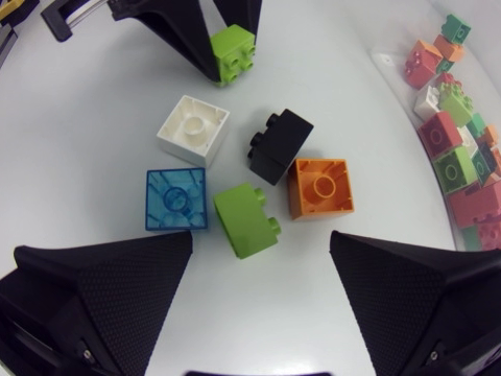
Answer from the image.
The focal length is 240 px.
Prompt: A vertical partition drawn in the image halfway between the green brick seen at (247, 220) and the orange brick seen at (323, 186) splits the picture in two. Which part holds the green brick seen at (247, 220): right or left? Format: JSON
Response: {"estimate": "left"}

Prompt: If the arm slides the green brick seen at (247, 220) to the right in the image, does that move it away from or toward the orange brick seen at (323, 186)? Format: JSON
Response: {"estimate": "toward"}

